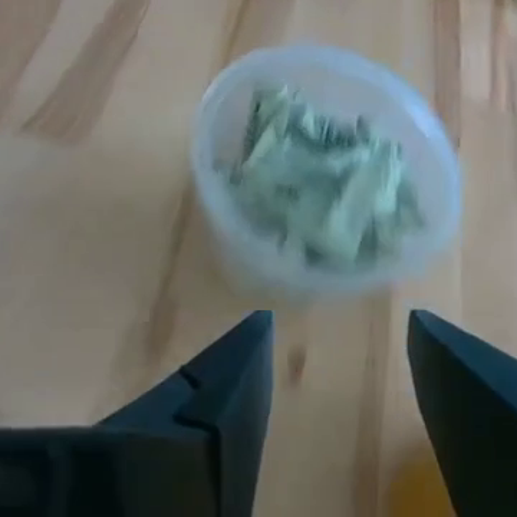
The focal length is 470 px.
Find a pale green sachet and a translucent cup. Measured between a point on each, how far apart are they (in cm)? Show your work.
Pale green sachet: at (325, 193), depth ≈ 16.6 cm
Translucent cup: at (346, 85), depth ≈ 20.2 cm
Offset across the image ≈ 5.3 cm
Depth offset = 20.2 - 16.6 = 3.6 cm
Total distance = √(offset across the image² + depth offset²) = √(5.3² + 3.6²) = 6.4 cm
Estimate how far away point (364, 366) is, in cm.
23.8
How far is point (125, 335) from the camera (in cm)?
21.0
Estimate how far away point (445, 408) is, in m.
0.08
